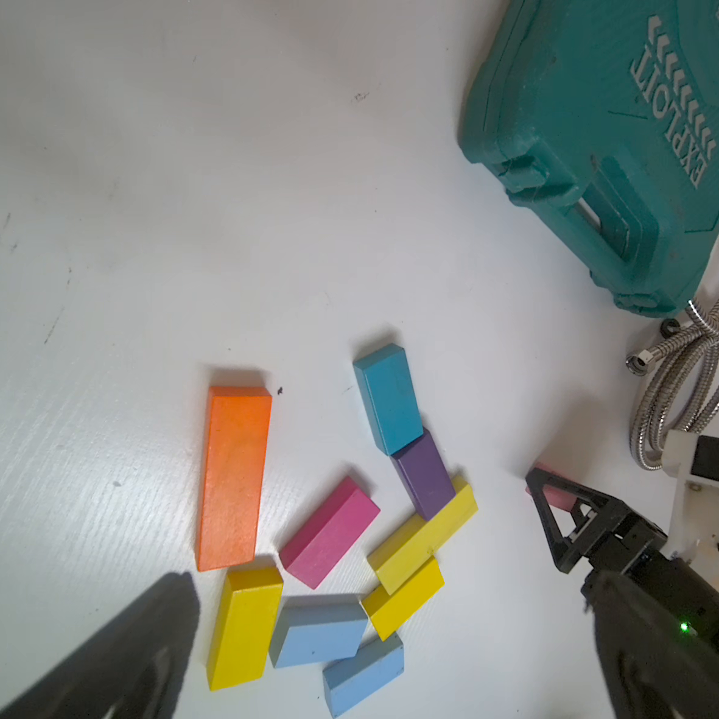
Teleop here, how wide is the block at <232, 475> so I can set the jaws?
The true width of the block at <232, 475> is 3 centimeters.

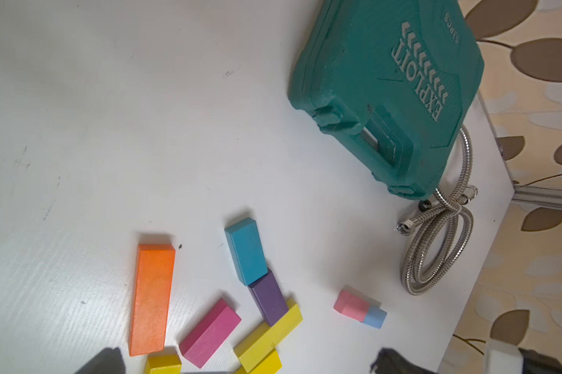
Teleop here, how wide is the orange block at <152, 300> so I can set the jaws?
The true width of the orange block at <152, 300> is 3 centimeters.

